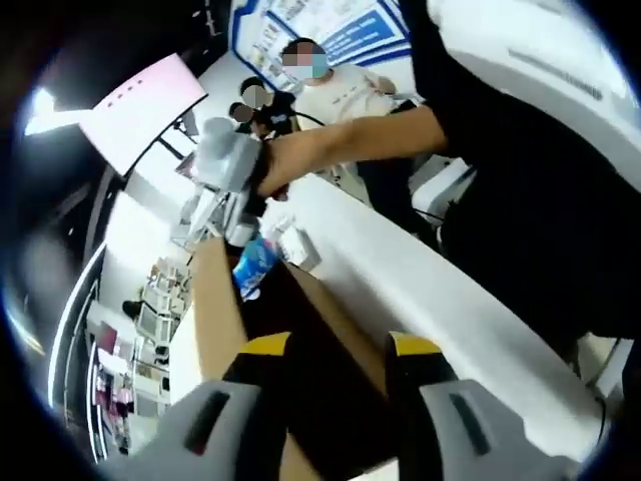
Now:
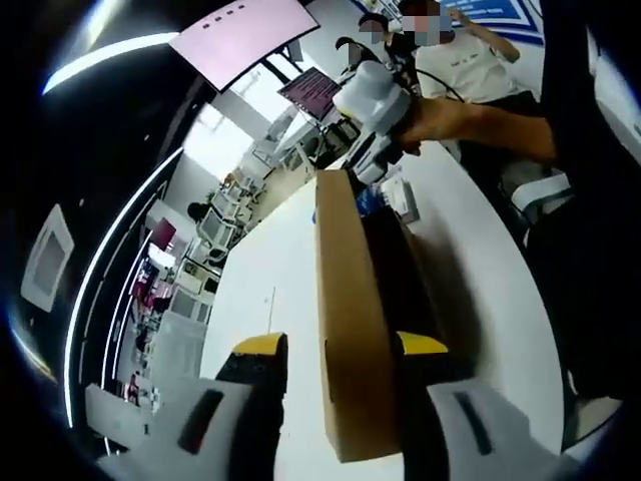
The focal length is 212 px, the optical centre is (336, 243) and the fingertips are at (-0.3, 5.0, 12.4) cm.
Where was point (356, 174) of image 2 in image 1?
[227, 240]
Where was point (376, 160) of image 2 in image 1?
[241, 220]
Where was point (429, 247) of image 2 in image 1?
[337, 285]
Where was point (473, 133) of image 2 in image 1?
[343, 154]
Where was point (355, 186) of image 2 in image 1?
[230, 252]
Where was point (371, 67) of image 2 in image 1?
[211, 126]
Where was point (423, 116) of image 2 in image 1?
[276, 158]
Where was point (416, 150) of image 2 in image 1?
[282, 196]
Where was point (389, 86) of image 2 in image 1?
[232, 139]
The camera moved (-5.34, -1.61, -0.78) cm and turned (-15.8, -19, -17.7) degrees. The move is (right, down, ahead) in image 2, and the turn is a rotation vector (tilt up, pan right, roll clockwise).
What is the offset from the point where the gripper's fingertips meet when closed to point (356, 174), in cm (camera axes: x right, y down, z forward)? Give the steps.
Same point in image 1: (227, 240)
Lens distortion: too large to triangulate
Estimated depth ≈ 27.0 cm
Right of the camera ≈ 2.6 cm
Down from the camera ≈ -9.1 cm
Offset = (right, down, depth) − fingertips = (2.6, -9.1, 27.0) − (-0.3, 5.0, 12.4) = (2.9, -14.1, 14.6) cm
Between the fingers? no
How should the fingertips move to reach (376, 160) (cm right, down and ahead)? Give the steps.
Same point in image 1: (241, 220)
Lens distortion: too large to triangulate
Estimated depth ≈ 24.1 cm
Right of the camera ≈ 4.8 cm
Down from the camera ≈ -10.0 cm
Offset = (right, down, depth) − fingertips = (4.8, -10.0, 24.1) − (-0.3, 5.0, 12.4) = (5.1, -15.0, 11.7) cm
Between the fingers? no
